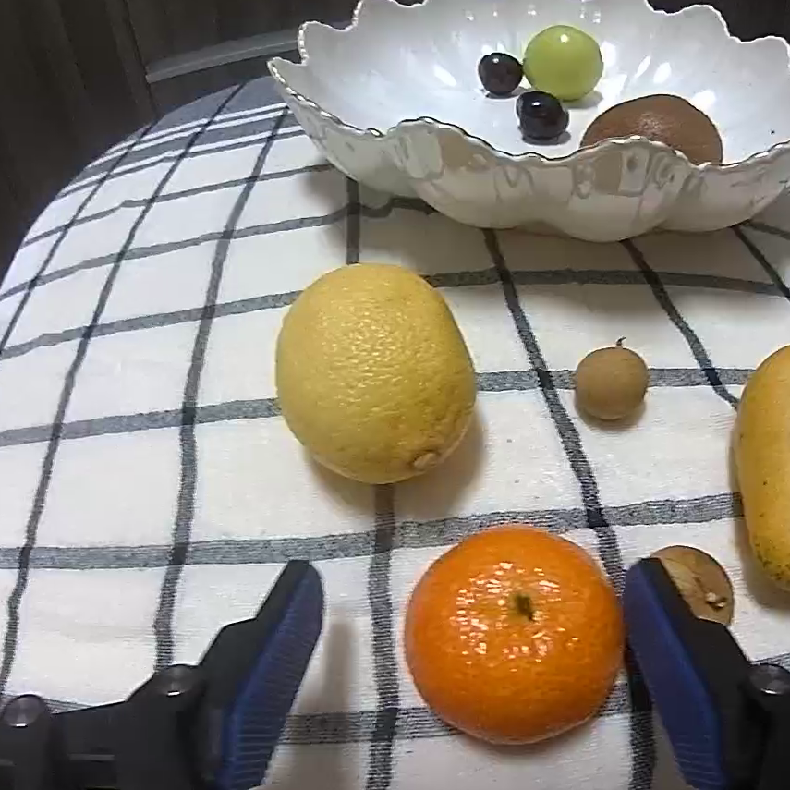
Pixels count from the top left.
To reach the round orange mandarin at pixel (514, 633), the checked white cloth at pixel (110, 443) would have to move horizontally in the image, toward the right.
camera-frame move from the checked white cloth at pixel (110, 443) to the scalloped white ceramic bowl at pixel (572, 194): 6.3 inches right, 3.2 inches up and 0.0 inches forward
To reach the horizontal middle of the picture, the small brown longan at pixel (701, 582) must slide left.
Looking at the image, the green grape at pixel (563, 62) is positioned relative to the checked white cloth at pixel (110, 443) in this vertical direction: up.
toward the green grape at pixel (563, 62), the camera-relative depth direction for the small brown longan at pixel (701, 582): farther
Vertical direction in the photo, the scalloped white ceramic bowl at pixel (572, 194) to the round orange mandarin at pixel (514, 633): down.
